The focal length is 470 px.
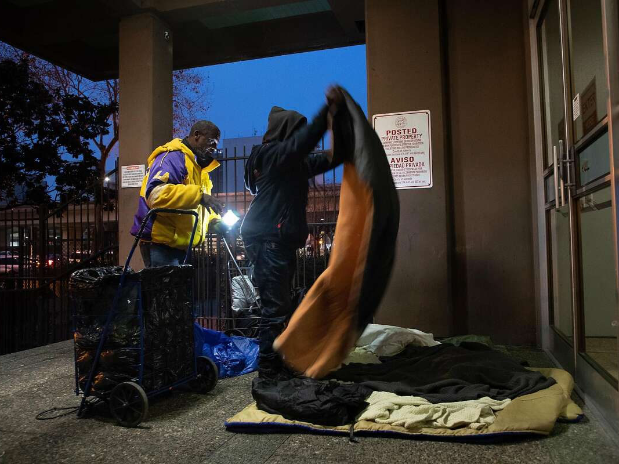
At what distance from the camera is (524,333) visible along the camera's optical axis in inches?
182

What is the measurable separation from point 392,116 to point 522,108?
1316 mm

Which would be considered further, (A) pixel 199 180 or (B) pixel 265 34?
(B) pixel 265 34

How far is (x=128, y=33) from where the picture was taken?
6.40 metres

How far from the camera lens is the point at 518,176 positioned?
467 cm

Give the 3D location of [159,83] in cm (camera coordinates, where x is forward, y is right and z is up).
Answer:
(640, -202, 201)

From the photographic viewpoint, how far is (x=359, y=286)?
2092 mm

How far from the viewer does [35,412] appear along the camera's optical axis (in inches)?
124

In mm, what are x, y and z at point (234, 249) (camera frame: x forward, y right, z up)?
(5761, -922, -210)

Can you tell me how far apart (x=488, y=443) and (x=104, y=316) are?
2343 millimetres

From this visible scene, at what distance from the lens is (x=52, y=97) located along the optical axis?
1171cm

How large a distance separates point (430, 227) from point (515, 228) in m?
0.84

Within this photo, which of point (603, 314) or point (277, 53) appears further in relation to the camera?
point (277, 53)

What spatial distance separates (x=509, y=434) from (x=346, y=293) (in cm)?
107

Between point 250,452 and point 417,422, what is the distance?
2.89 ft

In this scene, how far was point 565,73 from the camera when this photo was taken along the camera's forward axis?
10.8 feet

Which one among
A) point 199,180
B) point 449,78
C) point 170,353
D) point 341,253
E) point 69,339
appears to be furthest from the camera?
point 69,339

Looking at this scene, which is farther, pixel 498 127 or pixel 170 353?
pixel 498 127

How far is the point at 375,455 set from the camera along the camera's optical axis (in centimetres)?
225

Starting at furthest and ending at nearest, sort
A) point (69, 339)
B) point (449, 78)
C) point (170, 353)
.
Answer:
1. point (69, 339)
2. point (449, 78)
3. point (170, 353)

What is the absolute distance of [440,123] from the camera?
4759mm

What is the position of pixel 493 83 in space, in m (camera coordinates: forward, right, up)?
(4.79, 1.90, 1.53)

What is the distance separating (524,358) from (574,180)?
1770 mm
